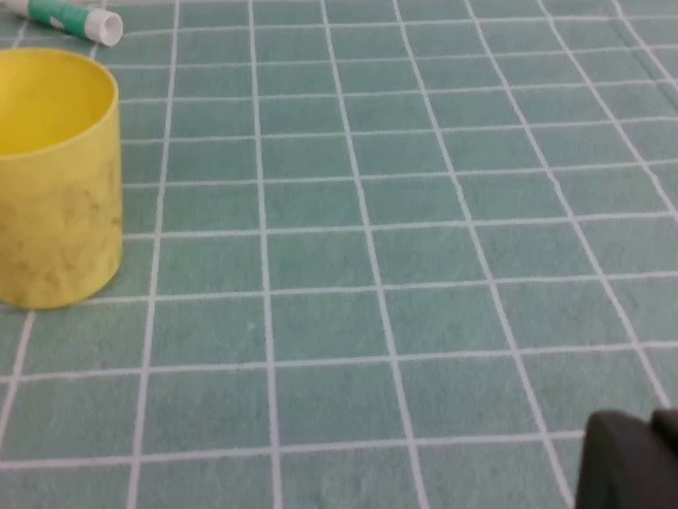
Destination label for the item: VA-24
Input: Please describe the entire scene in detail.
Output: A green surface marked with a grid of pale lines fills most of the view. A yellow cup stands at the left edge, and a green and white cylindrical object lies behind it near the top left corner. A dark, blurry object, possibly part of the gripper, is visible at the bottom right.
Input: Pick the farther one: the surface at (159,249) or the surface at (631,184).
Output: The surface at (631,184).
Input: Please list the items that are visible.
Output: Yellow cup, green and white cylinder, gridded surface, dark object at the corner
Input: The surface at (663,20) or the yellow cup at pixel (20,181): which one is farther away from the camera?
Output: The surface at (663,20) sits farther back.
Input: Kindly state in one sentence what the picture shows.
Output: The picture shows a yellow cup and a green and white cylindrical object on a green surface with a pale grid.
Input: How far is the surface at (677,216) from me, looking through this camera?
Output: Maybe 16.7 in.
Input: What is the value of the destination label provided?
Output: VA-24
